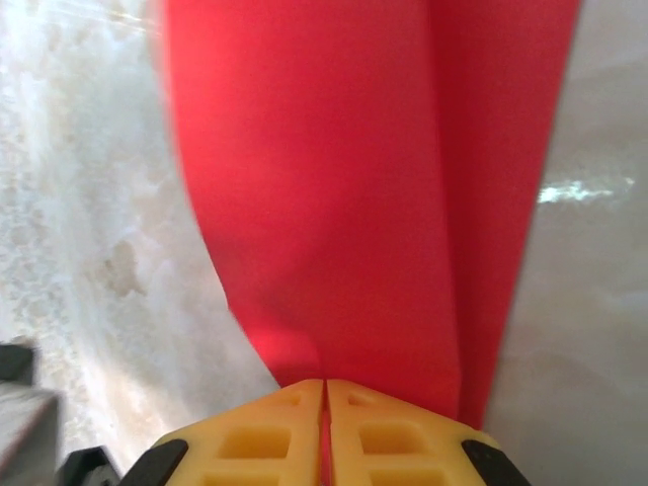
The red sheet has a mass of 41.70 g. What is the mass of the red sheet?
The red sheet has a mass of 41.70 g.

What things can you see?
Folded red sheet, yellow-orange gripper fingers, pale shiny surface, grey and black object at the edge

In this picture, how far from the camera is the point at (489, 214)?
71 mm

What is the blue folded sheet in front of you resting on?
The folded sheet is red, not blue, and it rests on a pale, mottled, shiny surface.

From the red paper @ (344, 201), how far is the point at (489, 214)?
31 mm

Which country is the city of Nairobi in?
Kenya

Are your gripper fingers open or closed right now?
My gripper fingers are closed, with their tips together.

